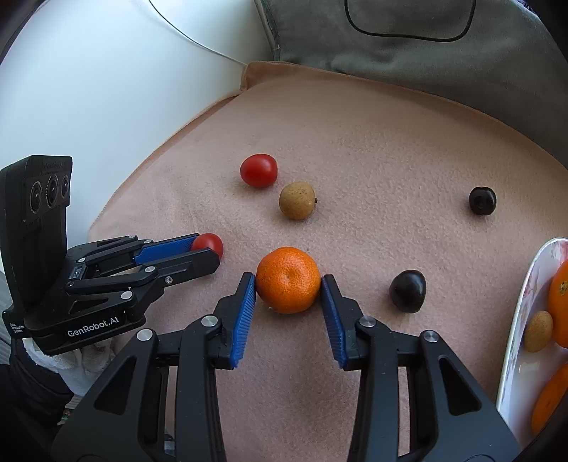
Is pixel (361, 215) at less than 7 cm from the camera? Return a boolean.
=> false
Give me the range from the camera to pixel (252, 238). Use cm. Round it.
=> around 16 cm
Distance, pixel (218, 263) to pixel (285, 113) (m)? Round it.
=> around 0.21 m
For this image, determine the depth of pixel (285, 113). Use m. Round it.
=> around 0.26 m
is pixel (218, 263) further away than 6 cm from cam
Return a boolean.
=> true
